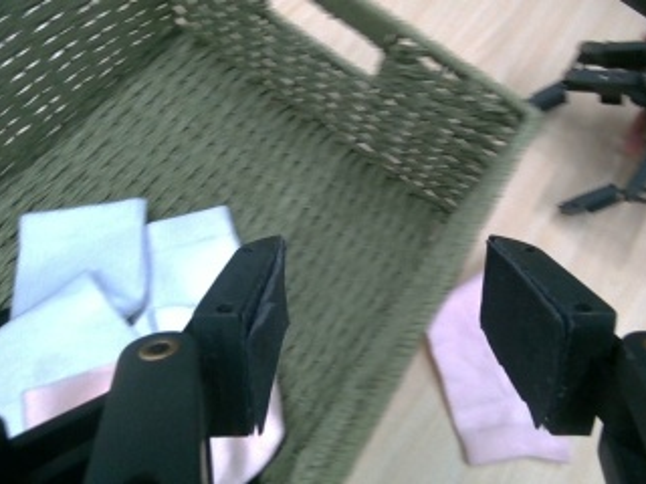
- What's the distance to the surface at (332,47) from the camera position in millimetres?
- Approximately 357 millimeters.
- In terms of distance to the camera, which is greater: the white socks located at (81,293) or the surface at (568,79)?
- The surface at (568,79).
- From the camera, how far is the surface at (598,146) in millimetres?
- Approximately 360 millimeters.
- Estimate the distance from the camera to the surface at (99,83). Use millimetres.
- Approximately 304 millimeters.
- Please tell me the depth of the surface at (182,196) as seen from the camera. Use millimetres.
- Approximately 290 millimeters.
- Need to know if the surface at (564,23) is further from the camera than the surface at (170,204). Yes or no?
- Yes.
